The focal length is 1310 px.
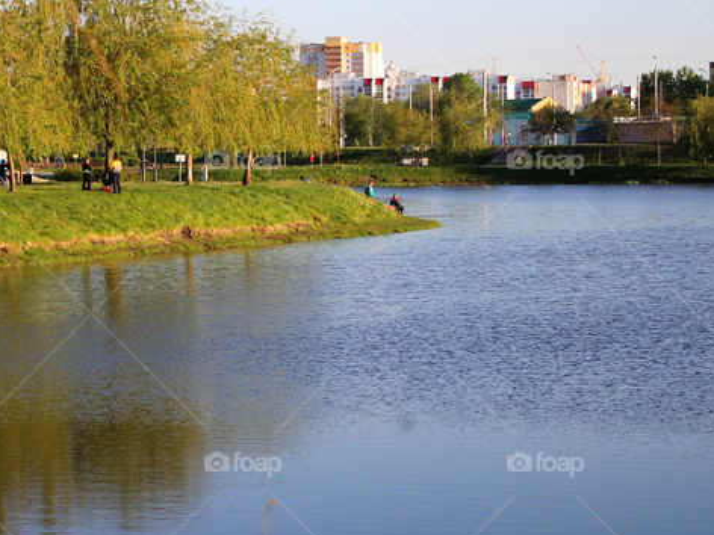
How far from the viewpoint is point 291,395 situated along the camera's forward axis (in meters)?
22.6

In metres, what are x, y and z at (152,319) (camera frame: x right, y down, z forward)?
(-5.03, 1.29, 32.05)

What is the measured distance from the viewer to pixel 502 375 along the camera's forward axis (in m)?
25.0

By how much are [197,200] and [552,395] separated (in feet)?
127

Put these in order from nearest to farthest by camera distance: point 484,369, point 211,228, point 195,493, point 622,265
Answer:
point 195,493
point 484,369
point 622,265
point 211,228

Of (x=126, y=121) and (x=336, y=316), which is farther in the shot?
(x=126, y=121)

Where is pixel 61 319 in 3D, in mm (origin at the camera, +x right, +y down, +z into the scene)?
(-7230, 1297, 31712)

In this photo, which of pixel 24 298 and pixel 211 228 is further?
pixel 211 228

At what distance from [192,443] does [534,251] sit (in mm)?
37047

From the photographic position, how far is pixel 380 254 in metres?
53.1

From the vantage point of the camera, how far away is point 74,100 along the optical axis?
207ft

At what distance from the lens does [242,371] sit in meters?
25.0

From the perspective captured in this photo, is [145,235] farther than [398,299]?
Yes

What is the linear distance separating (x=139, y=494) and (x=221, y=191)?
4878cm

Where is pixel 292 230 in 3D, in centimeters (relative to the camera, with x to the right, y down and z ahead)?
(-305, -176, 6232)

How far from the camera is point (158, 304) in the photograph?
35.3 m

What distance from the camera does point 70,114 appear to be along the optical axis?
62.1 meters

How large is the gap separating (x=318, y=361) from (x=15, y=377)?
6085 millimetres

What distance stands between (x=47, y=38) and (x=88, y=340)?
1385 inches

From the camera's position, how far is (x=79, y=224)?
170 feet

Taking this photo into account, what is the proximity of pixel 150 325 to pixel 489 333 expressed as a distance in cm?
790

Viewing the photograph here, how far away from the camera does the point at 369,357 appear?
88.9 ft

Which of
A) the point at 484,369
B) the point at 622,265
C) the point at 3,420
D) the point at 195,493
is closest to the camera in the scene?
the point at 195,493
